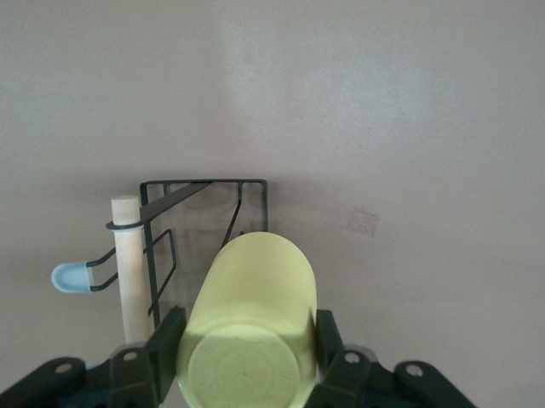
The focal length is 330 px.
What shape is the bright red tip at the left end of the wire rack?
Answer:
The tip is light blue, not red; it's rounded.
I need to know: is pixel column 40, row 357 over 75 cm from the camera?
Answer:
no
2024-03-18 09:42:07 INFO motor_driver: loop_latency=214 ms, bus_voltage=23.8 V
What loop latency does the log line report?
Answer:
The log line reports a loop latency of 214 ms.
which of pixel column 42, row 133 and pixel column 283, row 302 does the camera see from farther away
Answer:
pixel column 42, row 133
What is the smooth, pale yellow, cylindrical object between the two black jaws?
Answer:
It is a cup, with its base facing the camera.
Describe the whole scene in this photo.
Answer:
A black gripper holds a pale yellow cup above a plain, light greyish surface. Behind it is a black wire rack with a pale upright rod and a light blue tip on its left side. The rest of the surface is mostly empty, apart from a faint square mark on the right.
